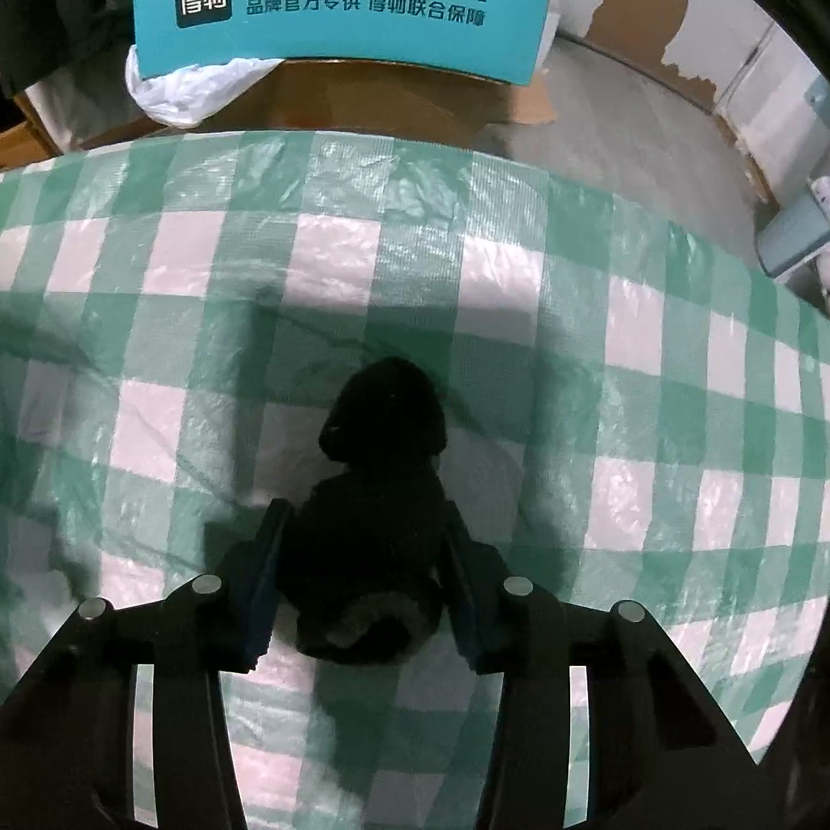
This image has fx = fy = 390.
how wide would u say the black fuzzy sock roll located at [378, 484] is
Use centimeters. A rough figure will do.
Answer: 4 centimeters
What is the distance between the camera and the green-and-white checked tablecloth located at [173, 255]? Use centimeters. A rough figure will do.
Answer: 13 centimeters
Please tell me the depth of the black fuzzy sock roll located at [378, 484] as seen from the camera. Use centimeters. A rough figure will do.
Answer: 10 centimeters
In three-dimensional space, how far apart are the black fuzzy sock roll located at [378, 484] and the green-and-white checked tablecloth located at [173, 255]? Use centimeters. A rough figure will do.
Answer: 11 centimeters
